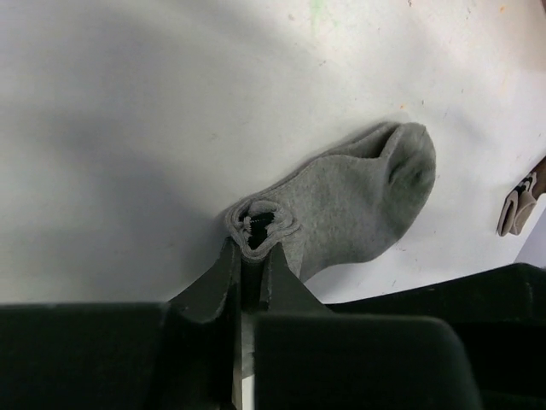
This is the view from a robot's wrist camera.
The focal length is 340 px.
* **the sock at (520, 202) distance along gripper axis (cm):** 19
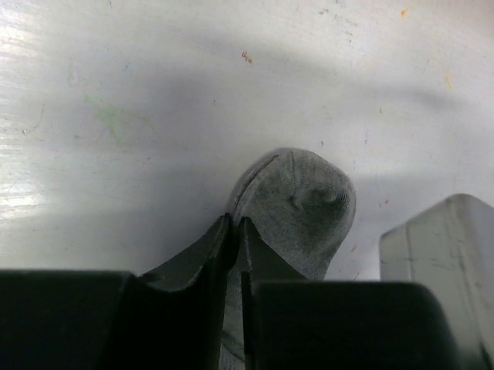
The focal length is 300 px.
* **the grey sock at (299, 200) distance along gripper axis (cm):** 2
